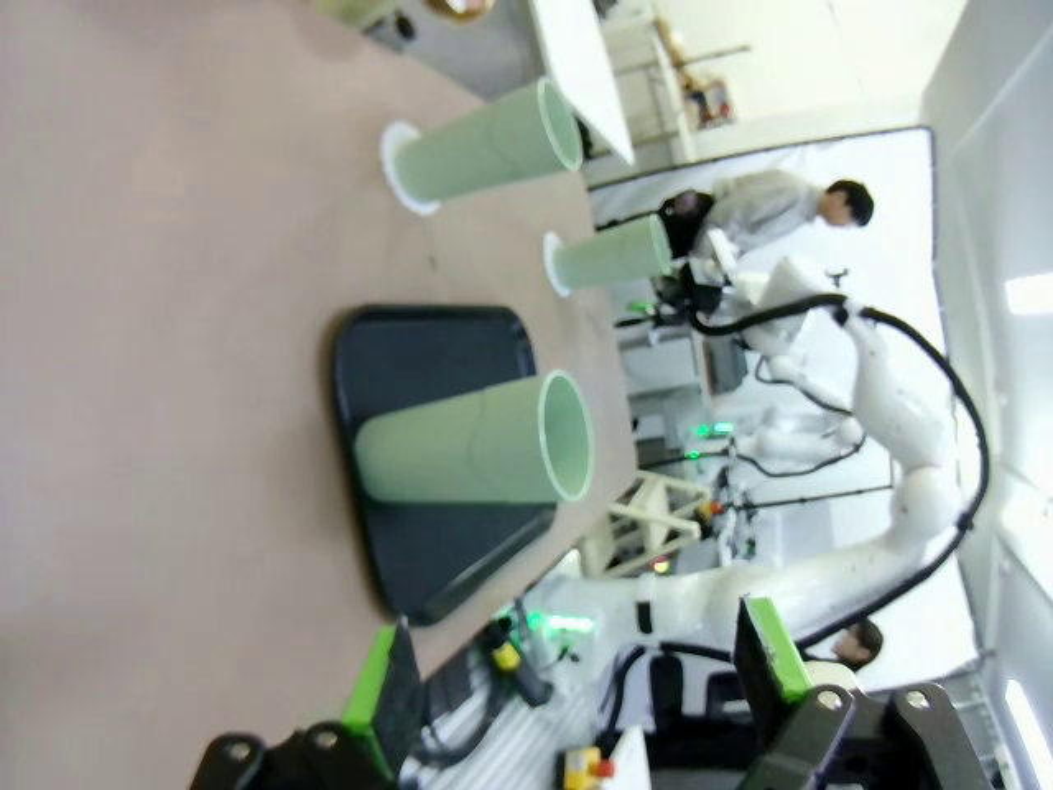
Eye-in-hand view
Which is true of the cup compared with the white coaster @ <400, 132>: it is farther from the camera, or it is closer to the camera? Answer: closer
Is the cup wider than 4 inches in width? Answer: no
Toward the black tray @ <400, 357>, does the white coaster @ <400, 132> need to move up or down in the image? Answer: down
